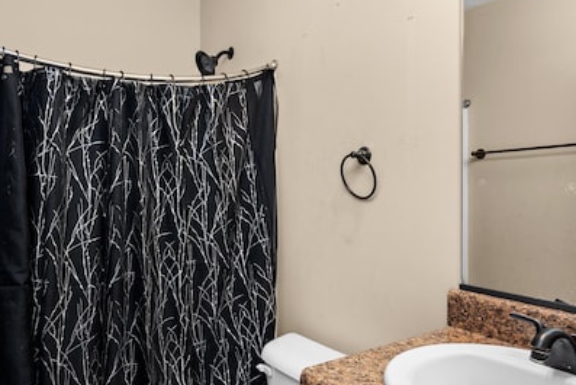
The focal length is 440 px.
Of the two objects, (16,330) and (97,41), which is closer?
(16,330)

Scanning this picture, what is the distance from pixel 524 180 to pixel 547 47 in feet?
1.13

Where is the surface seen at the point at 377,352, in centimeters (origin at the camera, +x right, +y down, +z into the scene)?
(22, 39, 113)

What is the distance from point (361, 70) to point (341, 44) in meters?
0.16

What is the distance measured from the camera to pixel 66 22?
216 cm

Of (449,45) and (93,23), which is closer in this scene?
(449,45)

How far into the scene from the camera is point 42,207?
1.43 metres

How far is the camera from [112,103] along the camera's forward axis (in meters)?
1.61

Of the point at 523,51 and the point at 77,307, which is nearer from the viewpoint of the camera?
the point at 523,51

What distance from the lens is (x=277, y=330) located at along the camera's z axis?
80.8 inches

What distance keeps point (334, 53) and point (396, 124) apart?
1.38 feet

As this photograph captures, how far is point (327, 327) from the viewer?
178 centimetres

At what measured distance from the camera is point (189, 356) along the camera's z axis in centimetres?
181

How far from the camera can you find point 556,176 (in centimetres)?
121

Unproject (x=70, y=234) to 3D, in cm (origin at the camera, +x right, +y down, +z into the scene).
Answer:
(-78, 15, 149)

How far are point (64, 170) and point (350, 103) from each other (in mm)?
1062

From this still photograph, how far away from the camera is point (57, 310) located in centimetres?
145

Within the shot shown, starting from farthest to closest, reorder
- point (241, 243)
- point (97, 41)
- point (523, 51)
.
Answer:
point (97, 41) > point (241, 243) > point (523, 51)

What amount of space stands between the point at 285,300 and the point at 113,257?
2.58 feet

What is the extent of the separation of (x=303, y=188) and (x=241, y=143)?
338 mm

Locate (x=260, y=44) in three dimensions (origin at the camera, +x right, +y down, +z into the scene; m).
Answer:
(-0.14, -0.71, 2.11)

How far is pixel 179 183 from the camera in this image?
1784mm

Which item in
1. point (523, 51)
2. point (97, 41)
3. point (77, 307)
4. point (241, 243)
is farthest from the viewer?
point (97, 41)
